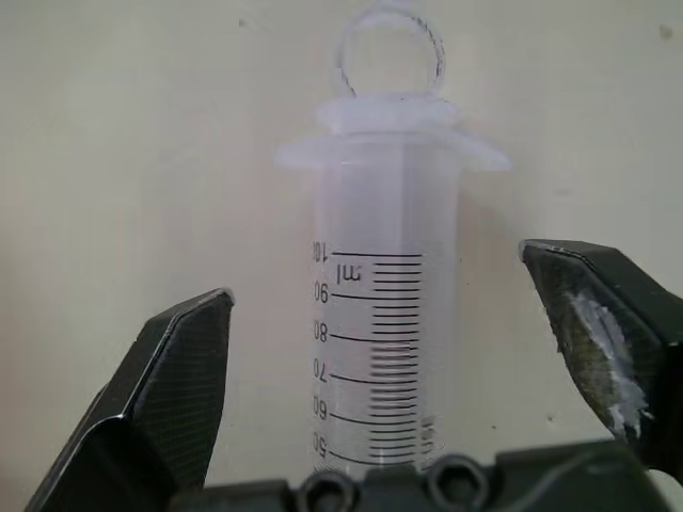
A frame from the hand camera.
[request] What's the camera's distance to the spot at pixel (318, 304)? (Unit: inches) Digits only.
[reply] 3.9
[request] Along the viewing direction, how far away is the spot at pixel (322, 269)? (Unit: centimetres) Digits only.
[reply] 9.6
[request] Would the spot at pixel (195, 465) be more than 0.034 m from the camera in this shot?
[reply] yes
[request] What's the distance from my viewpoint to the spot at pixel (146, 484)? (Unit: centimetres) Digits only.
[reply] 6.3
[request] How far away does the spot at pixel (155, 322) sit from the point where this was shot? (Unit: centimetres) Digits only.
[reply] 7.8
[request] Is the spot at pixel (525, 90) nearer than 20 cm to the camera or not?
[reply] yes
